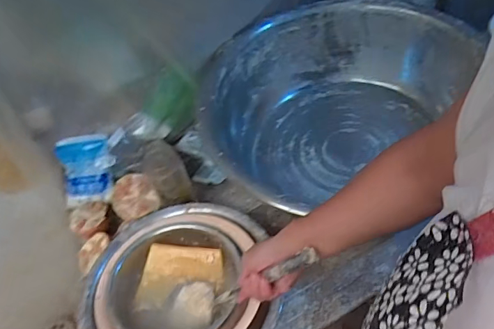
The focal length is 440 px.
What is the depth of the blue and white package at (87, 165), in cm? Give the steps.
Opposite edges: (82, 135), (82, 203)
True span ≈ 14.0 cm
Span in the image = 203 - 135 = 68 px
Distance from the camera = focal length * true span / span in the image = 440 * 14.0 / 68 = 90.6 cm
